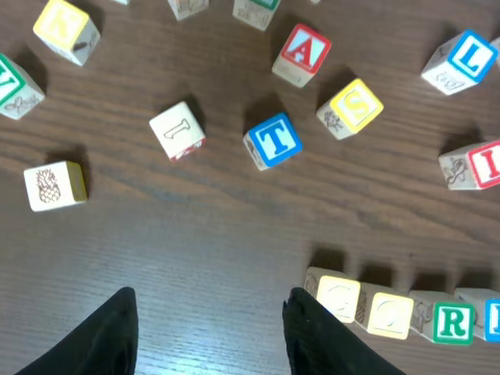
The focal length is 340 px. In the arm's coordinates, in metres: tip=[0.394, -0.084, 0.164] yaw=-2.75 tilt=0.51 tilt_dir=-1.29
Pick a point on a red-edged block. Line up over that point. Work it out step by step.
Red-edged block: pixel (490, 159)
Spot straight below the gripper: (194, 241)
Error right in the image ≈ 0.216 m
Error up in the image ≈ 0.063 m
Image right, in the arm's axes = (cos(yaw), sin(yaw)) = (cos(-2.75), sin(-2.75)) = (-0.924, -0.382)
Image up, in the arm's axes = (-sin(yaw), cos(yaw)) = (0.382, -0.924)
Move = error right · image right + error up · image up = 0.216 · (-0.924, -0.382) + 0.063 · (0.382, -0.924) = (-0.176, -0.141) m
New position = tip + move = (0.394, -0.084) + (-0.176, -0.141) = (0.218, -0.225) m
Distance to move = √((-0.176)² + (-0.141)²) = 0.226 m
Lined up before the move (within 0.02 m)? 0.226 ≥ 0.02, so no
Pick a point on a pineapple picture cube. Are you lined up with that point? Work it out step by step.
Pineapple picture cube: pixel (54, 180)
Spot straight below the gripper: (194, 241)
Error right in the image ≈ -0.097 m
Error up in the image ≈ 0.045 m
Image right, in the arm's axes = (cos(yaw), sin(yaw)) = (cos(-2.75), sin(-2.75)) = (-0.924, -0.382)
Image up, in the arm's axes = (-sin(yaw), cos(yaw)) = (0.382, -0.924)
Move = error right · image right + error up · image up = -0.097 · (-0.924, -0.382) + 0.045 · (0.382, -0.924) = (0.107, -0.005) m
New position = tip + move = (0.394, -0.084) + (0.107, -0.005) = (0.501, -0.089) m
Distance to move = √(0.107² + (-0.005)²) = 0.107 m
Lined up (within 0.02 m)? 0.107 ≥ 0.02, so no
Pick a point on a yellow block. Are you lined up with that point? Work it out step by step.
Yellow block: pixel (357, 107)
Spot straight below the gripper: (194, 241)
Error right in the image ≈ 0.117 m
Error up in the image ≈ 0.100 m
Image right, in the arm's axes = (cos(yaw), sin(yaw)) = (cos(-2.75), sin(-2.75)) = (-0.924, -0.382)
Image up, in the arm's axes = (-sin(yaw), cos(yaw)) = (0.382, -0.924)
Move = error right · image right + error up · image up = 0.117 · (-0.924, -0.382) + 0.100 · (0.382, -0.924) = (-0.070, -0.137) m
New position = tip + move = (0.394, -0.084) + (-0.070, -0.137) = (0.324, -0.221) m
Distance to move = √((-0.070)² + (-0.137)²) = 0.154 m
Lined up (within 0.02 m)? 0.154 ≥ 0.02, so no
